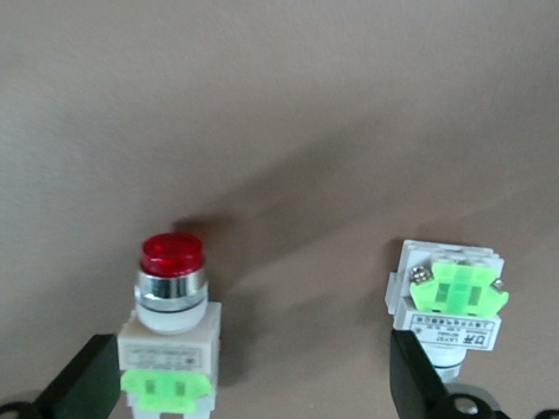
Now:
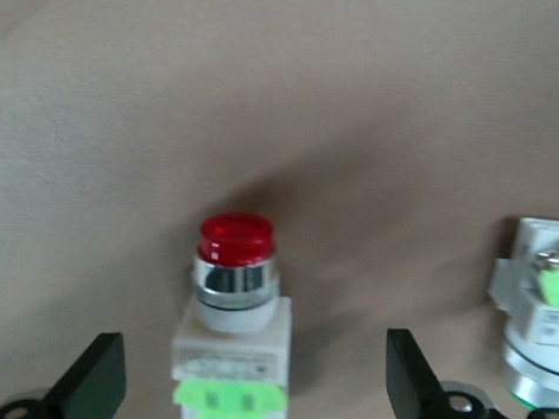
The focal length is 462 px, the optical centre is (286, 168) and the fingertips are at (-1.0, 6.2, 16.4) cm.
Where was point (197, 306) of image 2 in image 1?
[139, 309]
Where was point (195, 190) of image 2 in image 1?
[140, 213]
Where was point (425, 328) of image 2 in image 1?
[332, 328]
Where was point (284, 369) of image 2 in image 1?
[209, 361]
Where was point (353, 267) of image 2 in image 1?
[274, 277]
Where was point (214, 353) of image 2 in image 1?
[151, 347]
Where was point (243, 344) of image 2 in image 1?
[175, 340]
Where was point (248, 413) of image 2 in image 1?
[181, 398]
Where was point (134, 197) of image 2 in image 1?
[89, 218]
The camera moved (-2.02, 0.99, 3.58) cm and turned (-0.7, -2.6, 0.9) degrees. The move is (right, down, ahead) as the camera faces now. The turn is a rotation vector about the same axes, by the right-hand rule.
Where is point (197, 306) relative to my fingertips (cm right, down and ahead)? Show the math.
Match in image 1: (139, 309)
Lens distortion: small
With the camera's turn undone = (139, 309) rotated by (0.7, 2.6, -0.9) degrees = (164, 303)
Parallax in x = 164 - 197 = -33 px
Pixels from centre = 164 - 286 = -122 px
Depth = (focal length * move right - pixels from centre * move ahead) / parallax = (462 * (-2.02) - (-122) * 3.58) / (-33) = (-933.24 - (-436.76)) / (-33) = -496.48 / (-33) = 15.0 cm
Right of the camera = (x - centre x) * depth / focal length = (197 - 286) * 15.0 / 462 = -2.9 cm
Down from the camera = (y - centre y) * depth / focal length = (306 - 168) * 15.0 / 462 = 4.5 cm
From the fingertips = (right, down, depth) - fingertips = (-2.9, 4.5, 15.0) - (-1.0, 6.2, 16.4) = (-1.9, -1.7, -1.4) cm
Between the fingers? no
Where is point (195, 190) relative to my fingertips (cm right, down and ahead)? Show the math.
Match in image 1: (140, 213)
Lens distortion: small
With the camera's turn undone = (140, 213) rotated by (0.7, 2.6, -0.9) degrees = (164, 209)
Parallax in x = 164 - 195 = -31 px
Pixels from centre = 164 - 286 = -122 px
Depth = (focal length * move right - pixels from centre * move ahead) / parallax = (462 * (-2.02) - (-122) * 3.58) / (-31) = (-933.24 - (-436.76)) / (-31) = -496.48 / (-31) = 16.0 cm
Right of the camera = (x - centre x) * depth / focal length = (195 - 286) * 16.0 / 462 = -3.2 cm
Down from the camera = (y - centre y) * depth / focal length = (190 - 168) * 16.0 / 462 = 0.8 cm
From the fingertips = (right, down, depth) - fingertips = (-3.2, 0.8, 16.0) - (-1.0, 6.2, 16.4) = (-2.2, -5.4, -0.4) cm
Between the fingers? no
